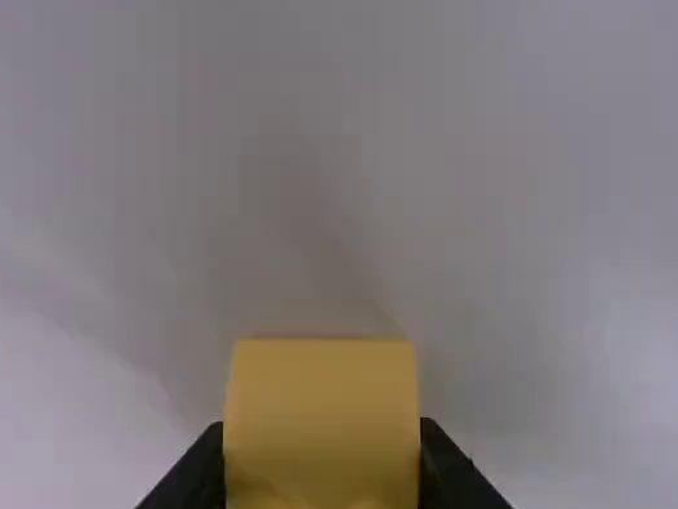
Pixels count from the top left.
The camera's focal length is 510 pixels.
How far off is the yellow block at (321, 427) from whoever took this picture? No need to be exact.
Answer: 8 centimeters.
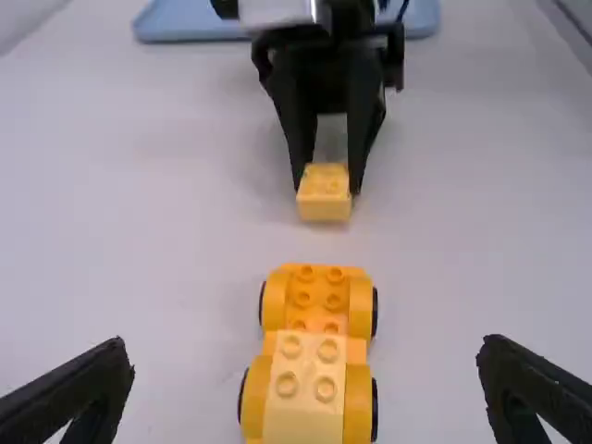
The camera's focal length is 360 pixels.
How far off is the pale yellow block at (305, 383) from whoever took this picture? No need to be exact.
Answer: 15 centimeters.
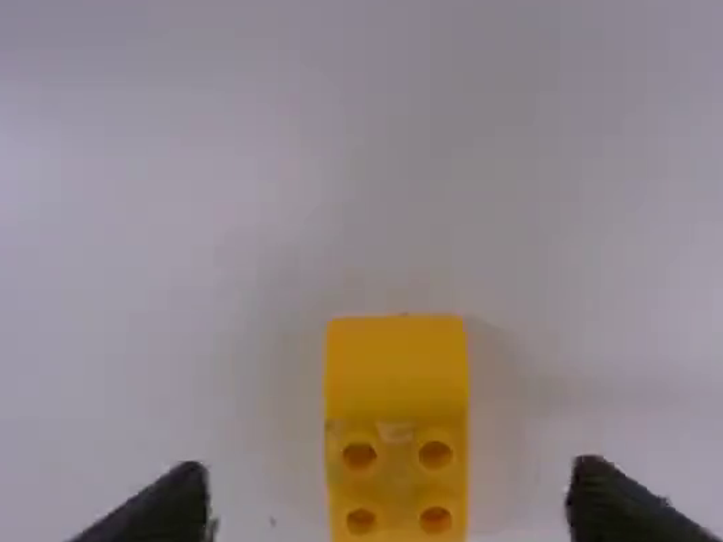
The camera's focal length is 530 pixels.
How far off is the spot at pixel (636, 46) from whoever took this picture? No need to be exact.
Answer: 11 centimeters.
